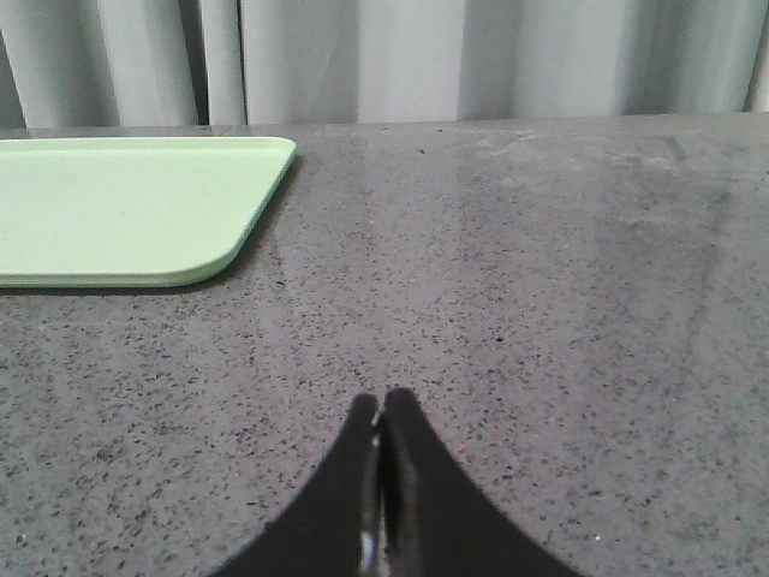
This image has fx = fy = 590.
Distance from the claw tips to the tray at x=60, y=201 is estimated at 406 millimeters.
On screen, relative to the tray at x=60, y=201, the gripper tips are lower.
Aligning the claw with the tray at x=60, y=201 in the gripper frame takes 239 millimeters to the left and 32 millimeters down.
